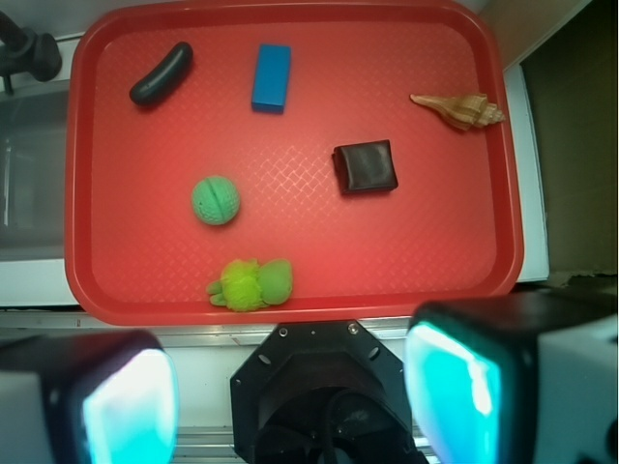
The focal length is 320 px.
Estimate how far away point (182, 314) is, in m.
0.268
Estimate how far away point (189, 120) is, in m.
0.292
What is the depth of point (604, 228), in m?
0.239
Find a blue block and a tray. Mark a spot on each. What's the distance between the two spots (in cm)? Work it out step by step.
Blue block: at (272, 78), depth ≈ 28.1 cm
Tray: at (291, 262), depth ≈ 28.6 cm
Offset across the image ≈ 16.5 cm
Depth offset = 28.6 − 28.1 = 0.5 cm
Distance = √(offset across the image² + depth offset²) = √(16.5² + 0.5²) = 16.5 cm
